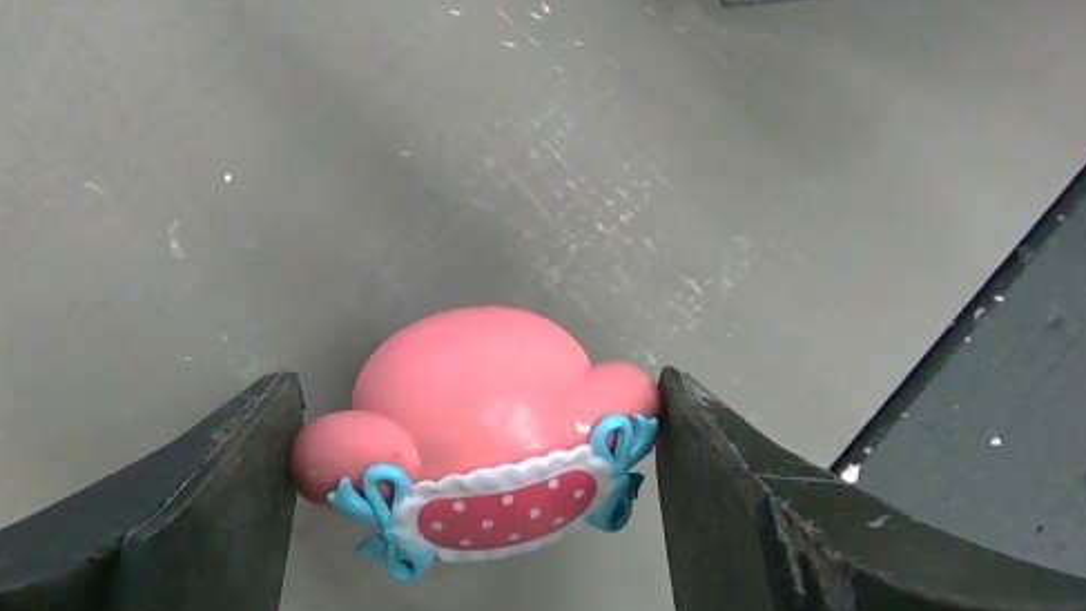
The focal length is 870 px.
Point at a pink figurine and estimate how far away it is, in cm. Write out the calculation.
Location: (487, 440)
Opposite edges: (295, 479), (657, 389)
Size in pixels = sqrt((657 - 295)^2 + (479 - 389)^2) = 373 px
Physical size ≈ 5.6 cm
Depth = focal length * physical size / size in pixels = 870 * 5.6 / 373 = 13.1 cm
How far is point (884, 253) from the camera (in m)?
0.189
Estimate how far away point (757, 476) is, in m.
0.097
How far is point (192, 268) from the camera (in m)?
0.173
